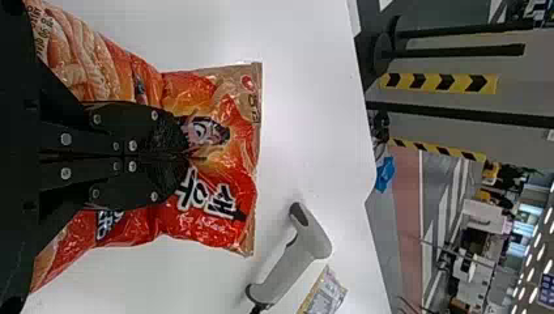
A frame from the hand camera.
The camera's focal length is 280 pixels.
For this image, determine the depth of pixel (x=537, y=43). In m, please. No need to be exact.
2.02
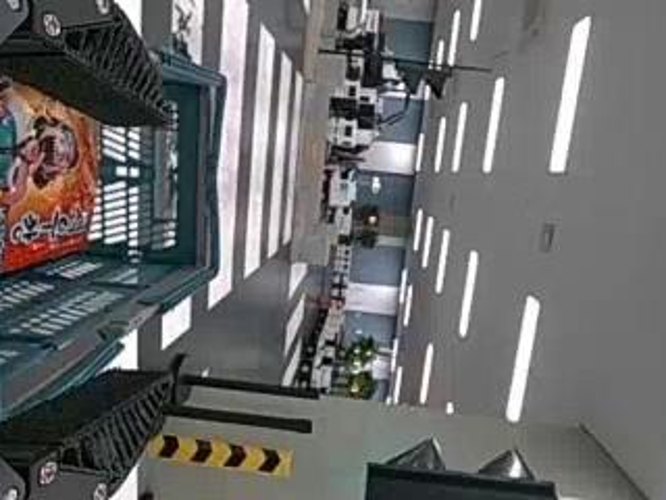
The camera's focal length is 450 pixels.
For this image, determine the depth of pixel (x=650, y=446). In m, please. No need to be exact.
2.38
